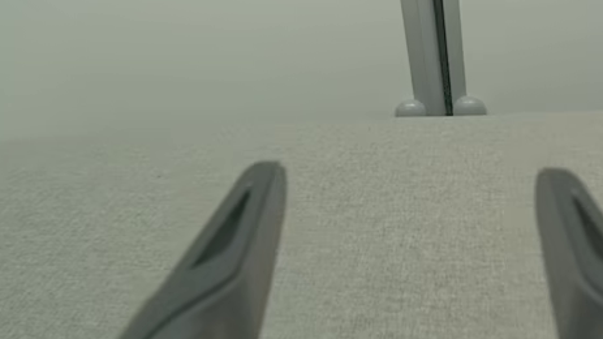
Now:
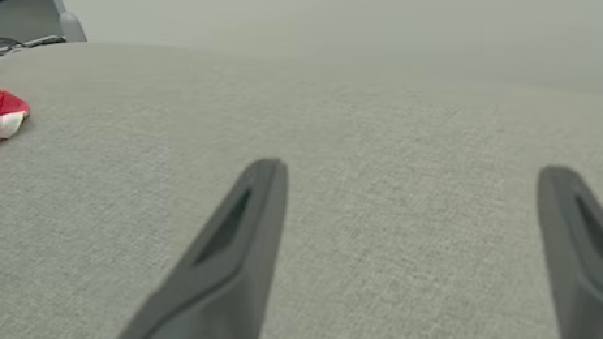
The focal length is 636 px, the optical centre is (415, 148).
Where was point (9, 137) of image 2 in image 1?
out of view
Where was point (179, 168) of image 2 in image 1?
out of view
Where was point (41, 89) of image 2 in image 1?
out of view
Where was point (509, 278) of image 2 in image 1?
hidden
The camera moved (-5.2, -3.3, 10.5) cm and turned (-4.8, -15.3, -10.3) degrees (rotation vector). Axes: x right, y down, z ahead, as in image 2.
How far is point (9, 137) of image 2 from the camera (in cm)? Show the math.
Match in image 1: out of view, so can't triangulate
Depth ≈ 40.4 cm
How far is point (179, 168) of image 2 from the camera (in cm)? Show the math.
Match in image 1: out of view, so can't triangulate
Depth ≈ 34.2 cm
